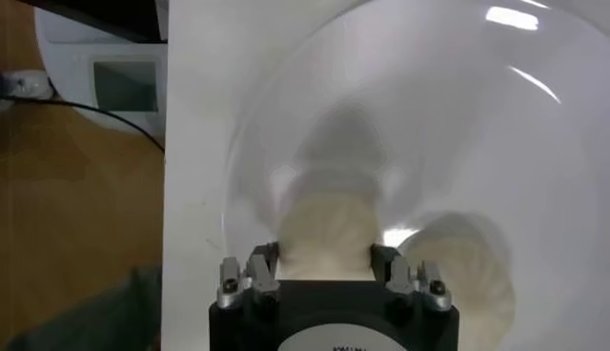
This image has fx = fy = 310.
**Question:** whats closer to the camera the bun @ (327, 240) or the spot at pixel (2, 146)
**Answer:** the bun @ (327, 240)

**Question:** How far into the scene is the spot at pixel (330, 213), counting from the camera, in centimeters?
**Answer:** approx. 23.4 cm

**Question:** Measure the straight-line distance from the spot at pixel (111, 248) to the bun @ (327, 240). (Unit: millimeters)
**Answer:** approx. 1120 mm

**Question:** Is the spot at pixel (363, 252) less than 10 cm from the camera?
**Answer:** no

